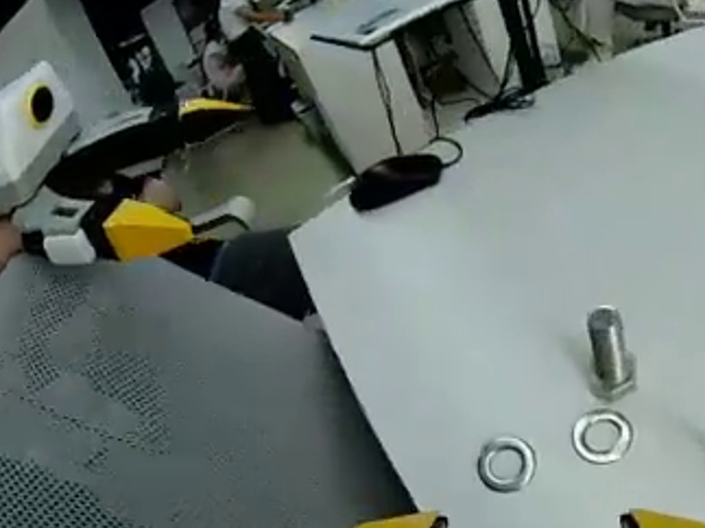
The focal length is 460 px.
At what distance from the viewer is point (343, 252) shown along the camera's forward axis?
47.8 cm

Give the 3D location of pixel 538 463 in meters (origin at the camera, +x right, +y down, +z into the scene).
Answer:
(0.101, 0.115, 0.230)

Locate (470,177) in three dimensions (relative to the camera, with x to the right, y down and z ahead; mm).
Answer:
(121, -93, 473)

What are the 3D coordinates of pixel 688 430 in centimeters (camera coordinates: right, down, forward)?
(18.1, 9.3, 19.2)

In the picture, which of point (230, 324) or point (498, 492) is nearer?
point (498, 492)

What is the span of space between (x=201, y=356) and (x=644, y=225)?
1.141 feet

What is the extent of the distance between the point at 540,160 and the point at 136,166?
377mm

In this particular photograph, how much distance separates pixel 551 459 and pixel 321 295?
10.61 inches

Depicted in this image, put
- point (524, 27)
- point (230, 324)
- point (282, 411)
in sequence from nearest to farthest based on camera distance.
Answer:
point (282, 411), point (230, 324), point (524, 27)

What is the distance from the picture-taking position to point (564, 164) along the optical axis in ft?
1.378

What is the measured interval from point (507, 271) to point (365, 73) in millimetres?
1671

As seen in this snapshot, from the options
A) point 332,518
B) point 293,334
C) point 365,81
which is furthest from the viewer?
point 365,81

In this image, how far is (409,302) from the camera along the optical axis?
1.241 feet

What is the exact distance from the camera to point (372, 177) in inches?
20.14

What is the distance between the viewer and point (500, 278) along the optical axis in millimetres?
348

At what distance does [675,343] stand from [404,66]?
1.900 meters

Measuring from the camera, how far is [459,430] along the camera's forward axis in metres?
0.272

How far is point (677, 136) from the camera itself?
1.241 feet

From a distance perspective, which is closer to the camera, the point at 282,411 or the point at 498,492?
the point at 498,492

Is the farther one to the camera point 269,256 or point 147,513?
point 269,256

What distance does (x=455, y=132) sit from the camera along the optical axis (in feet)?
1.856

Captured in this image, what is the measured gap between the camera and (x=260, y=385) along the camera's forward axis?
316 millimetres

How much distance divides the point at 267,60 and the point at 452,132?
10.581 ft
